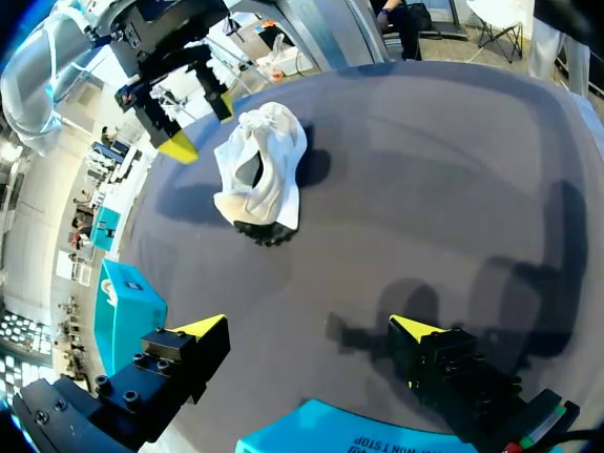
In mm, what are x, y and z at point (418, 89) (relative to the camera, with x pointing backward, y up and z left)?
(-314, 257, -213)

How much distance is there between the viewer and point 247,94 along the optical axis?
2.272 m

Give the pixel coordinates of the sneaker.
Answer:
(259,177)

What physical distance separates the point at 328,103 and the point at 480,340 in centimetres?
47.3

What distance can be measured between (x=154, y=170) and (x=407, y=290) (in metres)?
1.066

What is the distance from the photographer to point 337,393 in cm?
22.0

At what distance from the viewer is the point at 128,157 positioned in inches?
147.68

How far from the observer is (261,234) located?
0.327m

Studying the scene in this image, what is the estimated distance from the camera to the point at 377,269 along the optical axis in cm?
25.7

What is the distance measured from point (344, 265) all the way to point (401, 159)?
174 mm

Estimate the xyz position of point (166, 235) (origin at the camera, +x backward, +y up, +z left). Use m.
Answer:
(-0.553, -0.023, 0.389)

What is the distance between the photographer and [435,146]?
0.268 meters

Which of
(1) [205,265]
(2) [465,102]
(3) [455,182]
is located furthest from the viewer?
(1) [205,265]

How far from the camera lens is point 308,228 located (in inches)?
12.84

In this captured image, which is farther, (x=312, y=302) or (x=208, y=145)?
(x=208, y=145)

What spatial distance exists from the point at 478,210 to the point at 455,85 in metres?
0.262

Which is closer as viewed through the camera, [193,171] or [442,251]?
[442,251]

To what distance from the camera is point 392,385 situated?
0.195m
